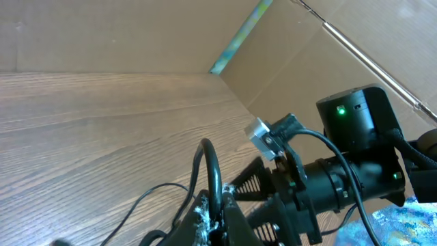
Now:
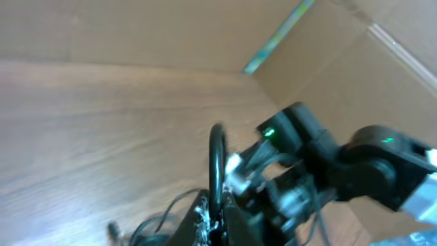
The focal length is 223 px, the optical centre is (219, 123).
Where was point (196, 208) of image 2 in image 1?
on the gripper
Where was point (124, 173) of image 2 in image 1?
[89, 185]
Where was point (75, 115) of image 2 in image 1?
[29, 129]
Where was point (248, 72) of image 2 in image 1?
[215, 72]
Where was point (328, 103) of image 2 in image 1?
[292, 98]
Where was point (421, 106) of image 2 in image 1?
hidden
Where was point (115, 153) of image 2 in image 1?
[77, 165]
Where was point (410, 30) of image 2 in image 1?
[357, 27]
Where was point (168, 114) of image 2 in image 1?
[134, 120]
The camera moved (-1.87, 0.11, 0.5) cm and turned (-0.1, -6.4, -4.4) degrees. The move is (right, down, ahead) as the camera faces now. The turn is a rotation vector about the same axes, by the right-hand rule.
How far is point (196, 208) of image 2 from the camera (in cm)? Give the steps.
Same point in image 1: it moves with the camera, so can't triangulate
Depth ≈ 7.5 cm
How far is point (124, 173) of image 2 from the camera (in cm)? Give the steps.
Same point in image 1: (89, 185)
Lens distortion: small
Without the rotation = (89, 185) rotated by (0.1, 6.4, 4.4) degrees = (116, 172)
Parallax in x = 116 - 124 = -8 px, too small to triangulate
Depth ≈ 44.4 cm
